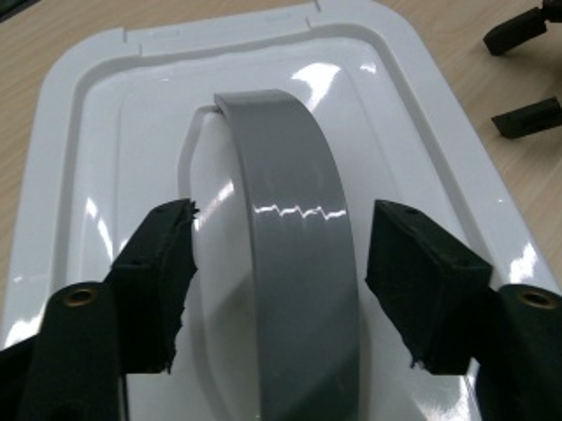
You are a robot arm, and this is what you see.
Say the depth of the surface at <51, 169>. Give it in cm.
14.2 cm
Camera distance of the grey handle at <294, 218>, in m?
0.106 m
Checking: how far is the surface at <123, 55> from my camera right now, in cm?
17.0 cm
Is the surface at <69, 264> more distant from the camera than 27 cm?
no
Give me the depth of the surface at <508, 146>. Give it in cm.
30.9 cm
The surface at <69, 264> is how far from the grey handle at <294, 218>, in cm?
8.7 cm
